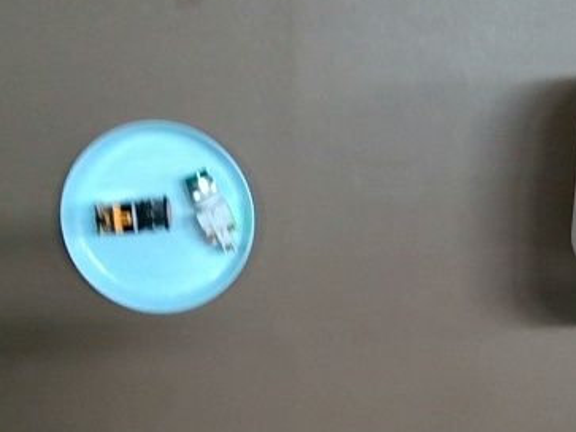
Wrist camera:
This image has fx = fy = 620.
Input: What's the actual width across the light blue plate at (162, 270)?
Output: 18.6 centimeters
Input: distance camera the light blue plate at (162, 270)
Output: 61.3 centimeters
